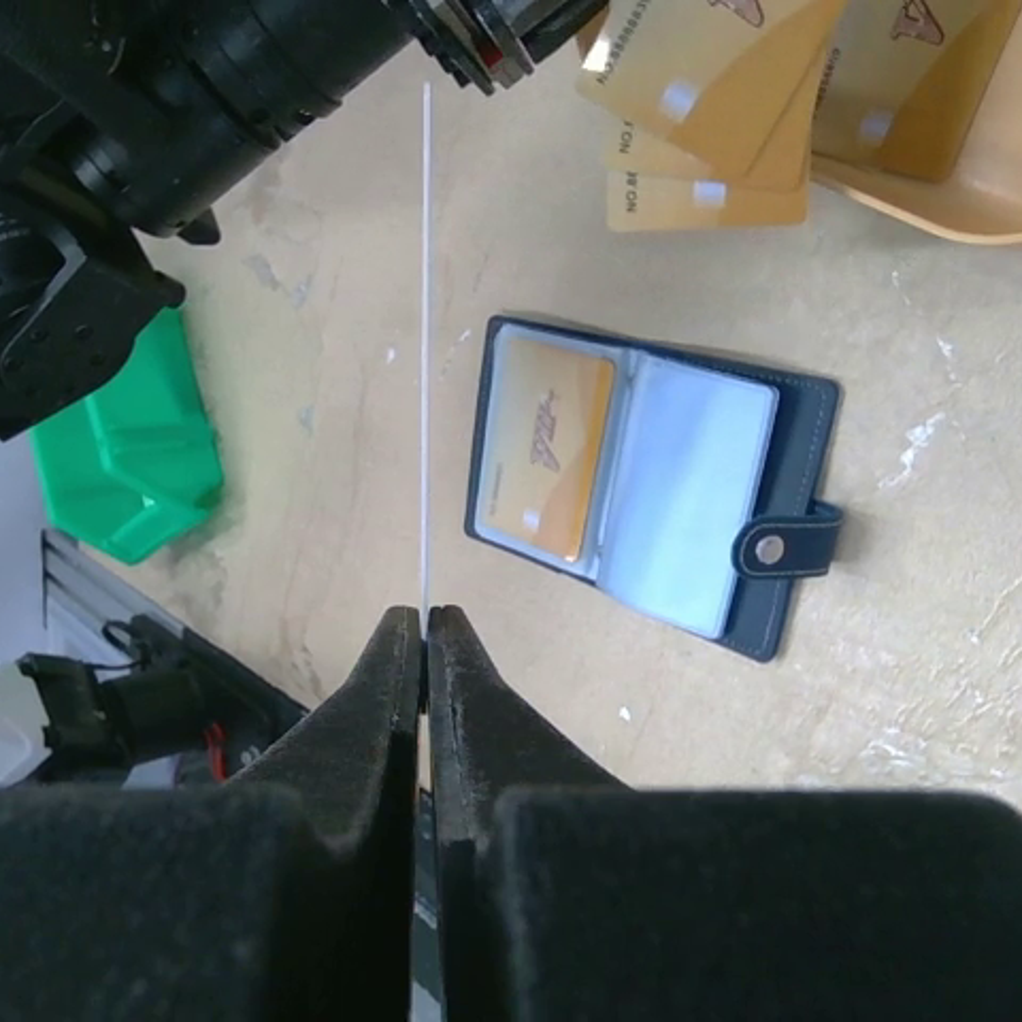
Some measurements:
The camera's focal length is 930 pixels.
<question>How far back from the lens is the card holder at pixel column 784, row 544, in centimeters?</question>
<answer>29.4 centimeters</answer>
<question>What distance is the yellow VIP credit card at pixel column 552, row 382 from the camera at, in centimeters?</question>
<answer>38.0 centimeters</answer>
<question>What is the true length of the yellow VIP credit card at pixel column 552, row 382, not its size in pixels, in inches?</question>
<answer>3.3 inches</answer>
